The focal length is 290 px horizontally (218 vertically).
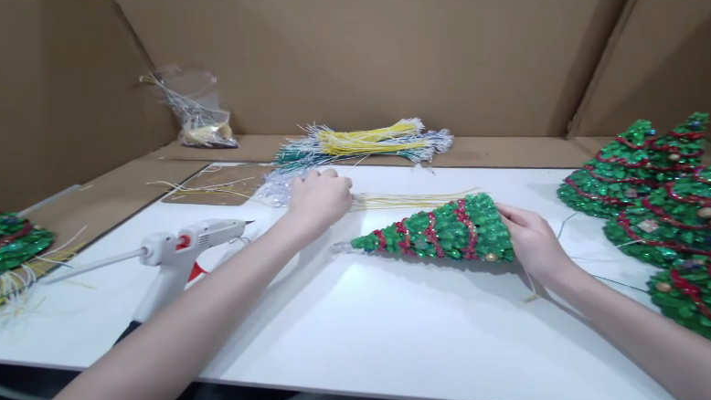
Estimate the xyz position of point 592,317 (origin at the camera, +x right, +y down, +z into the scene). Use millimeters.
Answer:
(198, 129, 251)

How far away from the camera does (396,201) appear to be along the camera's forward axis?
1.478ft

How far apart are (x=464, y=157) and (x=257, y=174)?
0.408 meters

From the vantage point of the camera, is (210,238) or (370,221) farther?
(370,221)

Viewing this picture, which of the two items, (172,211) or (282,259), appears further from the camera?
(172,211)

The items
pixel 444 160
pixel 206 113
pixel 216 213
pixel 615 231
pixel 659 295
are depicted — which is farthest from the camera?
pixel 206 113

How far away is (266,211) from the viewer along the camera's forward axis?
46.6cm

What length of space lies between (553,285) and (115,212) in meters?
0.588

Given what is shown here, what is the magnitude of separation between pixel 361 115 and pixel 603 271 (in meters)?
0.557

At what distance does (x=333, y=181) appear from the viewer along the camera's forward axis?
0.371 metres

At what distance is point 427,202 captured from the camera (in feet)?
1.454

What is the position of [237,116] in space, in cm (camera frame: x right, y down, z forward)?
(-29.5, -27.9, 70.7)

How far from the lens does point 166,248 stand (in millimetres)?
288

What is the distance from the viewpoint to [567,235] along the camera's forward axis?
0.360 metres

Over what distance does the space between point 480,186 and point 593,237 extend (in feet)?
0.565

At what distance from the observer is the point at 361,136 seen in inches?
23.07

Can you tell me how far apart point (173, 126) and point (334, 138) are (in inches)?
17.62

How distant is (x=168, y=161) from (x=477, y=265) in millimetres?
640

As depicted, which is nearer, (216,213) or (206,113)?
(216,213)

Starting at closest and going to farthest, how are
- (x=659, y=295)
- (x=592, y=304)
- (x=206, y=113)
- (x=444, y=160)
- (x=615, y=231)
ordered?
(x=592, y=304) → (x=659, y=295) → (x=615, y=231) → (x=444, y=160) → (x=206, y=113)

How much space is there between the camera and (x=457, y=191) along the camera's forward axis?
45.8 centimetres

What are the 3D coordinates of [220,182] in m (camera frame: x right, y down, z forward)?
(-0.239, -0.044, 0.531)

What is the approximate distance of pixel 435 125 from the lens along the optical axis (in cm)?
62.8
